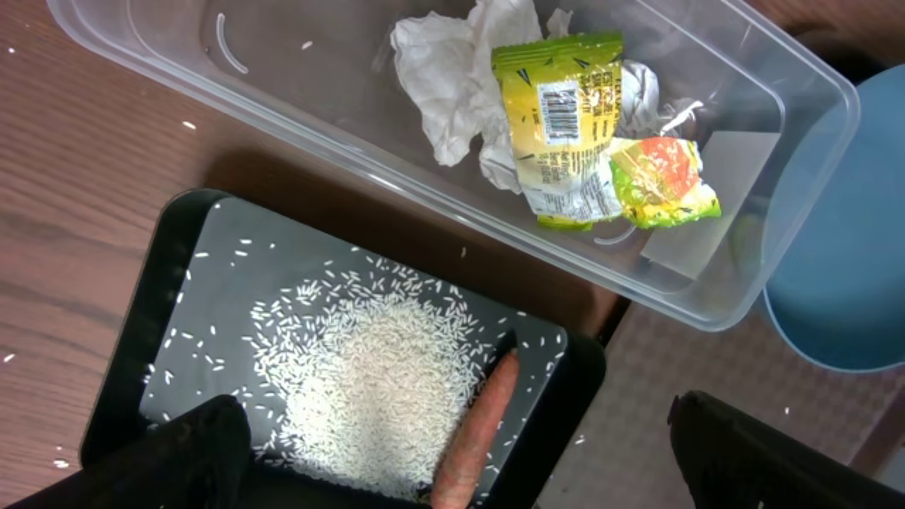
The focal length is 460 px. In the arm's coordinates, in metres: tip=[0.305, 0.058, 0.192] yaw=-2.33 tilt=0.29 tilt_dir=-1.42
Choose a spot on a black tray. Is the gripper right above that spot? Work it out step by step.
Black tray: at (208, 218)
Going straight down, the gripper lands at: (395, 237)
Gap right in the picture ~ -0.109 m
Gap up in the picture ~ 0.014 m
Picture right, in the arm's axes = (cos(yaw), sin(yaw)) = (cos(-2.33), sin(-2.33)) = (-0.688, -0.725)
Picture up, in the arm's axes = (-sin(yaw), cos(yaw)) = (0.725, -0.688)
Move = gap right * picture right + gap up * picture up = -0.109 * (-0.688, -0.725) + 0.014 * (0.725, -0.688) = (0.085, 0.069) m
Target = tip + move = (0.305, 0.058) + (0.085, 0.069) = (0.390, 0.127) m
Distance to move = sqrt(0.085**2 + 0.069**2) = 0.109 m
Lined up (within 0.02 m)? 0.109 >= 0.02, so no
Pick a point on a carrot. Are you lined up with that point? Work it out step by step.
Carrot: at (463, 461)
Going straight down, the gripper lands at: (395, 237)
Gap right in the picture ~ 0.041 m
Gap up in the picture ~ -0.153 m
Picture right, in the arm's axes = (cos(yaw), sin(yaw)) = (cos(-2.33), sin(-2.33)) = (-0.688, -0.725)
Picture up, in the arm's axes = (-sin(yaw), cos(yaw)) = (0.725, -0.688)
Move = gap right * picture right + gap up * picture up = 0.041 * (-0.688, -0.725) + (-0.153) * (0.725, -0.688) = (-0.139, 0.076) m
Target = tip + move = (0.305, 0.058) + (-0.139, 0.076) = (0.166, 0.134) m
Distance to move = sqrt((-0.139)**2 + 0.076**2) = 0.158 m
Lined up (within 0.02 m)? 0.158 >= 0.02, so no
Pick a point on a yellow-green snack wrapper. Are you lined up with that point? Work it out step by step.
Yellow-green snack wrapper: at (557, 75)
Going straight down, the gripper lands at: (395, 237)
Gap right in the picture ~ 0.068 m
Gap up in the picture ~ 0.087 m
Picture right, in the arm's axes = (cos(yaw), sin(yaw)) = (cos(-2.33), sin(-2.33)) = (-0.688, -0.725)
Picture up, in the arm's axes = (-sin(yaw), cos(yaw)) = (0.725, -0.688)
Move = gap right * picture right + gap up * picture up = 0.068 * (-0.688, -0.725) + 0.087 * (0.725, -0.688) = (0.016, -0.109) m
Target = tip + move = (0.305, 0.058) + (0.016, -0.109) = (0.321, -0.051) m
Distance to move = sqrt(0.016**2 + (-0.109)**2) = 0.110 m
Lined up (within 0.02 m)? 0.110 >= 0.02, so no
